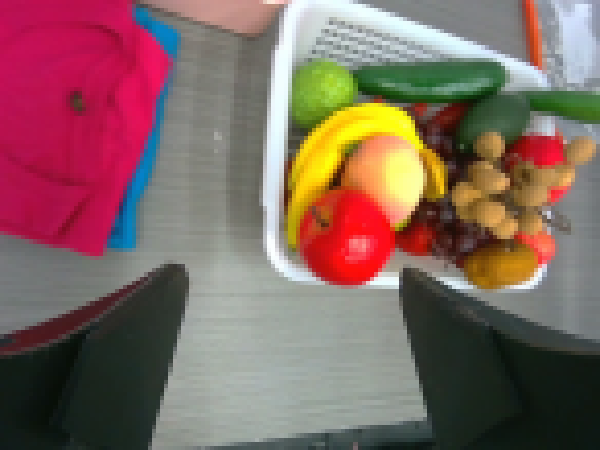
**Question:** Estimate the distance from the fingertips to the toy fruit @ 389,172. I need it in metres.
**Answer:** about 0.184 m

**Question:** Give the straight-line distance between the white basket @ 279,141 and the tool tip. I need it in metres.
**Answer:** about 0.190 m

